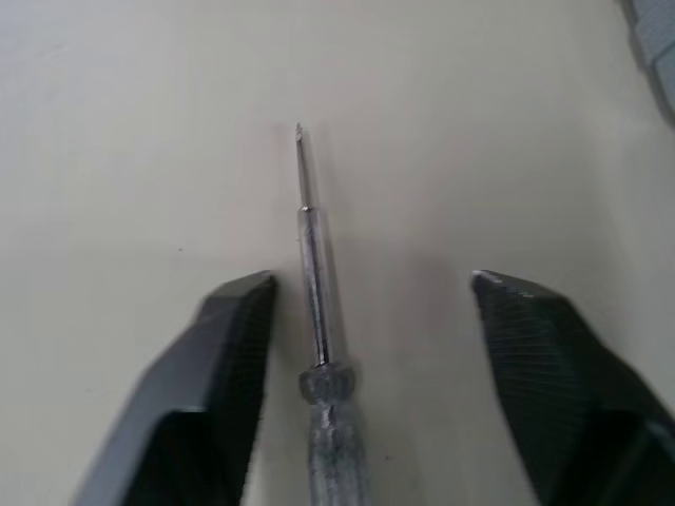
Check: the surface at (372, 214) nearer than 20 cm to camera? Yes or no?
yes
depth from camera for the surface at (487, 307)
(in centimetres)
The depth is 9.9 cm.
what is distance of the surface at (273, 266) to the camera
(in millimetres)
About 103 mm from the camera.
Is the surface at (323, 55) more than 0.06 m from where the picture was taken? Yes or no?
yes
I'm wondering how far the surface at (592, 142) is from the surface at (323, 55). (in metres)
approx 0.081 m
